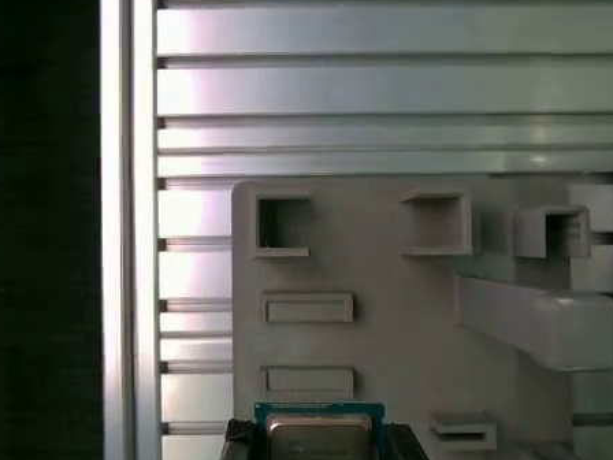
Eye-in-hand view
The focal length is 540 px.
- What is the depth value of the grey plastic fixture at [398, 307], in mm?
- 348 mm
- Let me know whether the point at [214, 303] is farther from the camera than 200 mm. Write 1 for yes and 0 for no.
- 1
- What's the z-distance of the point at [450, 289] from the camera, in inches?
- 14 in
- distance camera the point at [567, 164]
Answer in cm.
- 36 cm
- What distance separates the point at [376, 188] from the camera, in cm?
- 35 cm
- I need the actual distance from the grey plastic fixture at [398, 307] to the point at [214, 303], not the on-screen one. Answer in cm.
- 12 cm
